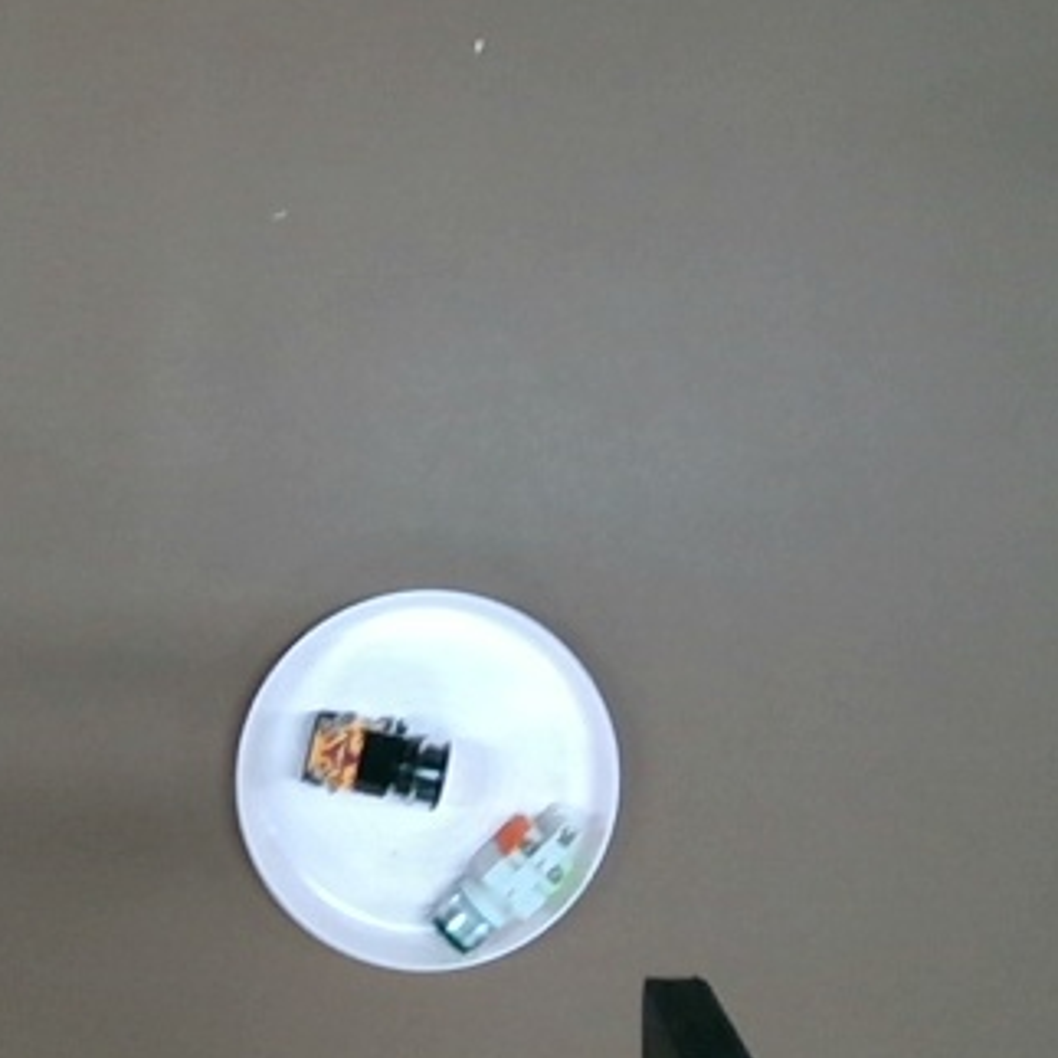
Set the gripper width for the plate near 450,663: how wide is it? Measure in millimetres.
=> Best guess: 185 millimetres.
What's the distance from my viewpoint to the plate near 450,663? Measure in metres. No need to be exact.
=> 0.62 metres.
